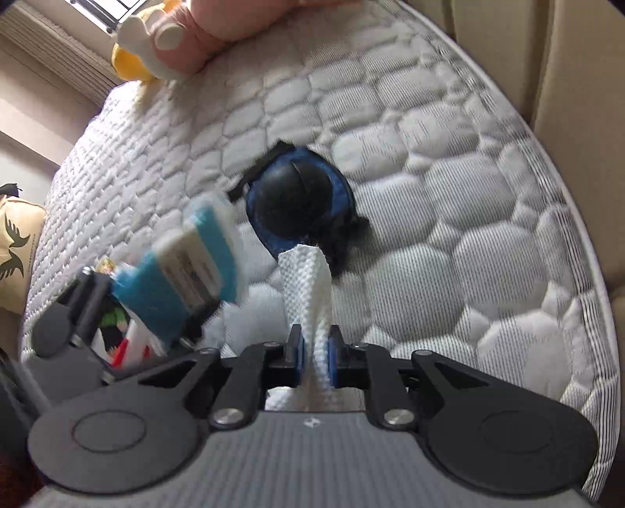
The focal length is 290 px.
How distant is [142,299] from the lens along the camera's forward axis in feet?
0.571

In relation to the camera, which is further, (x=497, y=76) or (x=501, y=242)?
(x=497, y=76)

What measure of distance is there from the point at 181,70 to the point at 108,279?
52.6 centimetres

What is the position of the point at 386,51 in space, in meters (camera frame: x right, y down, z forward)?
(0.093, -0.267, 0.289)

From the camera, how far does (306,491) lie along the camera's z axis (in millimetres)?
36

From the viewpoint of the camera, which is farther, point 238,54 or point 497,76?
point 238,54

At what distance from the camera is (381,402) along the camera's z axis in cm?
6.0

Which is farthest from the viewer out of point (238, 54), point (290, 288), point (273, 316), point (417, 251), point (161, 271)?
point (238, 54)

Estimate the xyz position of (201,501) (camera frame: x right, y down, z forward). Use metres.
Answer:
(-0.017, 0.037, 0.032)

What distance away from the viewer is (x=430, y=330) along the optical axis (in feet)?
0.623

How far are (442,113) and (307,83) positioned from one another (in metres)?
0.183

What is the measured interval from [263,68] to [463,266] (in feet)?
1.369

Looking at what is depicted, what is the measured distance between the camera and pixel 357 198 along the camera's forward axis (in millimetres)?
247

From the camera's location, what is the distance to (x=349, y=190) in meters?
0.251

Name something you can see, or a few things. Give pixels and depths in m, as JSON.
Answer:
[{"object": "folded white wipe", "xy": [309, 297], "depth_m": 0.133}, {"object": "quilted mattress", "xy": [449, 219], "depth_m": 0.205}, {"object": "round black-and-blue case", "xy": [299, 207], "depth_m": 0.240}]

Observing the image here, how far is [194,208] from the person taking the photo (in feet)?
1.128

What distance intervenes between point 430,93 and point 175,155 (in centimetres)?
38.6

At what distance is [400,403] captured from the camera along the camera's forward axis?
2.37 inches
